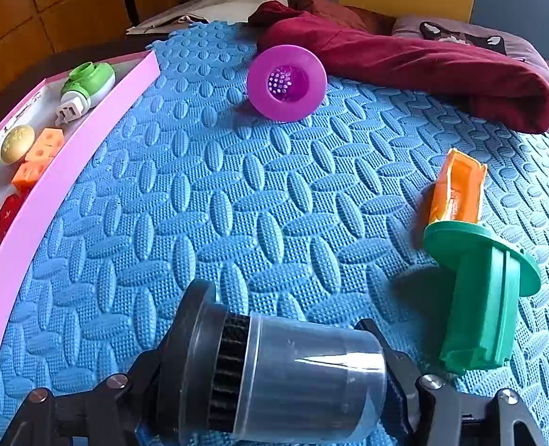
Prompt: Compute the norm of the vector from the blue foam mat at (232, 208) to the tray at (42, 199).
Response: I'd say 126 millimeters.

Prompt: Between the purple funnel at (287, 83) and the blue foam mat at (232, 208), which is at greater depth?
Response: The purple funnel, it's more distant.

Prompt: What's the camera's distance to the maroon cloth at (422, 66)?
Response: 212 millimeters, roughly.

